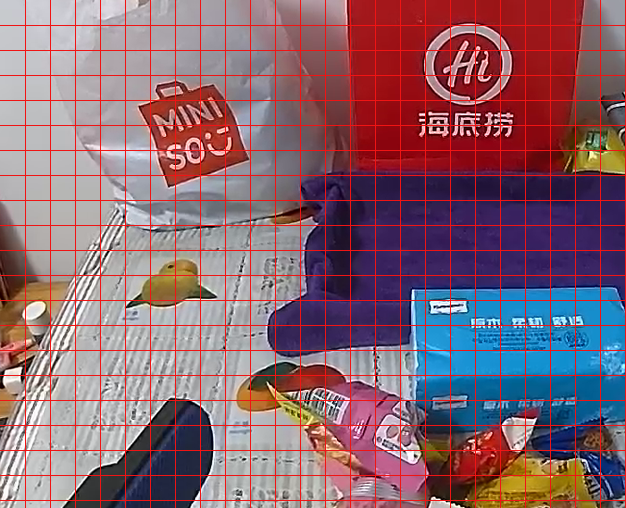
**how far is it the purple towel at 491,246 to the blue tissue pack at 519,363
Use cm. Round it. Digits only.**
21

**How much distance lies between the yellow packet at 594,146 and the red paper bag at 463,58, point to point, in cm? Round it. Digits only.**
20

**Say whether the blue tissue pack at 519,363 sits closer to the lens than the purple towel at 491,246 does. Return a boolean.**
True

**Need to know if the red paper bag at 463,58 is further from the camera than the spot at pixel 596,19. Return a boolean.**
False

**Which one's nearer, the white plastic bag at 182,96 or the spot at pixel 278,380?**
spot at pixel 278,380

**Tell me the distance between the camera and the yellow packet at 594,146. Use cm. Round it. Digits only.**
58

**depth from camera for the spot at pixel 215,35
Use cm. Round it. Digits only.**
47

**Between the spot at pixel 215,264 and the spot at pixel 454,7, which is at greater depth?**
spot at pixel 215,264

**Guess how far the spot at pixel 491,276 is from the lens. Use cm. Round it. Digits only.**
49

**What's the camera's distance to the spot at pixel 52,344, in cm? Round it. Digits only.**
49

